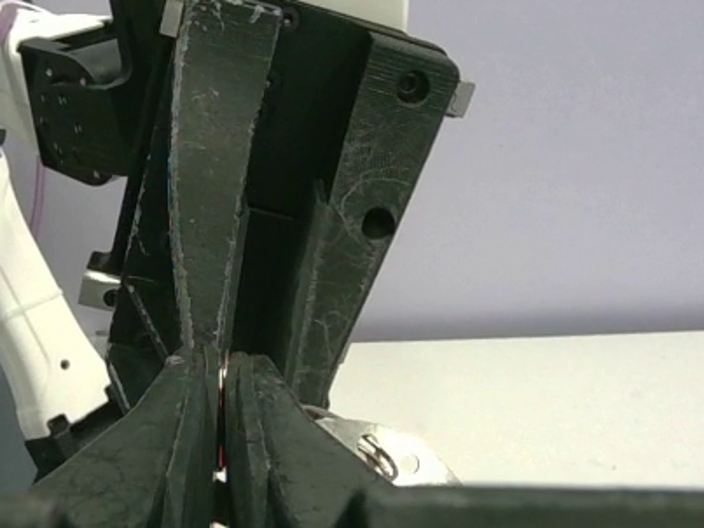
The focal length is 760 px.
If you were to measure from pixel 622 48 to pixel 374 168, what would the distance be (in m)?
0.63

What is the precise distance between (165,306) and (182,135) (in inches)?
1.86

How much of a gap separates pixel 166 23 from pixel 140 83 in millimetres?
104

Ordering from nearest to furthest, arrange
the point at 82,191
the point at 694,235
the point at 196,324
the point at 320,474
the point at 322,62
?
1. the point at 320,474
2. the point at 196,324
3. the point at 322,62
4. the point at 82,191
5. the point at 694,235

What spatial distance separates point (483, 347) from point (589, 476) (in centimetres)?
19.4

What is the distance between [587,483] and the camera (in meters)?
0.69

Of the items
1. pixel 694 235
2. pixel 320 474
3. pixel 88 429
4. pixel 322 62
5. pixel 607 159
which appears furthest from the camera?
pixel 694 235

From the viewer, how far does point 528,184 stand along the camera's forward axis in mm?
790

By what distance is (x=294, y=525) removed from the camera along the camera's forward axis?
67 millimetres

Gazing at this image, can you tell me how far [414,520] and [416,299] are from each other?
2.672 feet

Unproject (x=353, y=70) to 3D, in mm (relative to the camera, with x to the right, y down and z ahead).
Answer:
(0, -45, 179)

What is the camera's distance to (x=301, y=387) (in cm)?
16.3

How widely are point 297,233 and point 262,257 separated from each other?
0.037ft

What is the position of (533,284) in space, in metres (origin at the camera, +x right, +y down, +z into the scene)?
(0.192, 0.022, 0.856)

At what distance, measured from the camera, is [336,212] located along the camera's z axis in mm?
172

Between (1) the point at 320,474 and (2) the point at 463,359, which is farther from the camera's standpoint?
(2) the point at 463,359

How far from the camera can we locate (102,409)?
50.1cm

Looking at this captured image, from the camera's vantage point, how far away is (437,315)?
0.86 m

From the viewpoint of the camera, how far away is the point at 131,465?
0.09 m

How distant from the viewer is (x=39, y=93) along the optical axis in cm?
31.0

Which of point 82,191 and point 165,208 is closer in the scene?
point 165,208

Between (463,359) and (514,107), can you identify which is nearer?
(514,107)

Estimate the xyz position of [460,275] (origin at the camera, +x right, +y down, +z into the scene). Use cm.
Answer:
(11.2, 1.2, 83.8)
